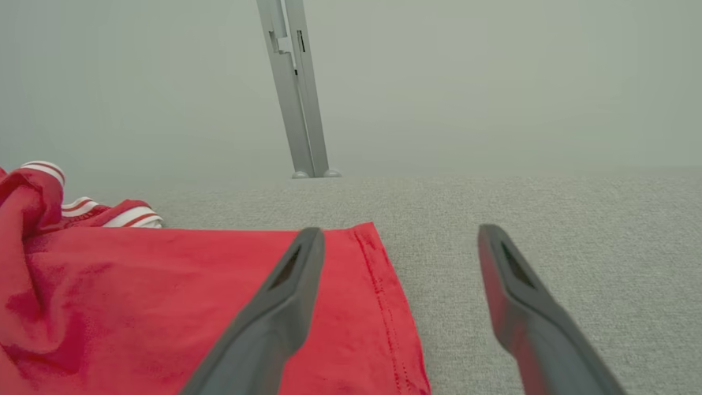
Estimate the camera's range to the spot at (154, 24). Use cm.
Looks like 71.8 cm.
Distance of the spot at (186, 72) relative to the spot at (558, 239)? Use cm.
70.5 cm or so.
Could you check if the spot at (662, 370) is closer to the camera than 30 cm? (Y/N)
Y
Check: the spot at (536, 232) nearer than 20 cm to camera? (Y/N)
N
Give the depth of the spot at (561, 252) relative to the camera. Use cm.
I'd say 28.6 cm.
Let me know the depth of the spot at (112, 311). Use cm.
About 24.5 cm.
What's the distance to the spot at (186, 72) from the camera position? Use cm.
75.1 cm or so.
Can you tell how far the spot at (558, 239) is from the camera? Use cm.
30.1 cm from the camera.
